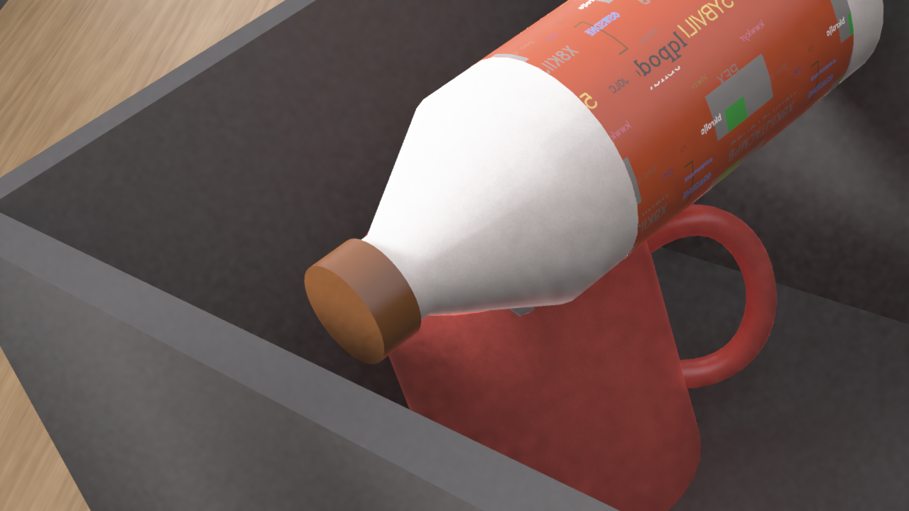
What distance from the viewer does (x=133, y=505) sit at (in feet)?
1.60

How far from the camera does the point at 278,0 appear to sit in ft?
3.31

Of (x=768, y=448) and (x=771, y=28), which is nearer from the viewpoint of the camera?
(x=771, y=28)

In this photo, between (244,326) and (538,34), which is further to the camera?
(244,326)

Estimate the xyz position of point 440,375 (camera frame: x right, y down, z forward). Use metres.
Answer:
(-0.004, 0.037, 0.493)

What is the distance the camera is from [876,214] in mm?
551

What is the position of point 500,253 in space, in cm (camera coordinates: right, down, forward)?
(1.2, 0.0, 41.2)

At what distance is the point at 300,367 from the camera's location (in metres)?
0.35

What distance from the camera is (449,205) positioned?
16.15 inches

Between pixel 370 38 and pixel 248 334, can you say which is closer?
pixel 248 334

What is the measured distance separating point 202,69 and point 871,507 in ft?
0.82

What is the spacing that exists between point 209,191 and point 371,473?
210 mm

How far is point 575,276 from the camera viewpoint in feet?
1.39

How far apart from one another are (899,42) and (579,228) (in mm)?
148

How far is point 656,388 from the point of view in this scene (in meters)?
0.51

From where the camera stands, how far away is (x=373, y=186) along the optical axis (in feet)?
1.85

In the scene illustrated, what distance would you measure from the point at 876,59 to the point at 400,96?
0.16m
